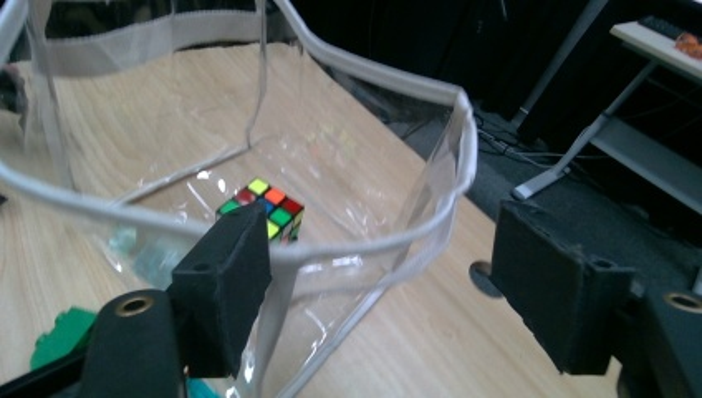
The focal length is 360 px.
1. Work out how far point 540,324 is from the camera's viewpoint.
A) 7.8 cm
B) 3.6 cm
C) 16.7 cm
A) 7.8 cm
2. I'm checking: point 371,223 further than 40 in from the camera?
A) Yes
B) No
B) No
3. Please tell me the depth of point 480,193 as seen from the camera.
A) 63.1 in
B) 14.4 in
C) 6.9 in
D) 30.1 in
A) 63.1 in
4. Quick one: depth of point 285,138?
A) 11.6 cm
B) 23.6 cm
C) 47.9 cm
C) 47.9 cm
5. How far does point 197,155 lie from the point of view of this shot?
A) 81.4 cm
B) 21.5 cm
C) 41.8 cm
C) 41.8 cm
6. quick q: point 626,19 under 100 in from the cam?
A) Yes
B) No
A) Yes
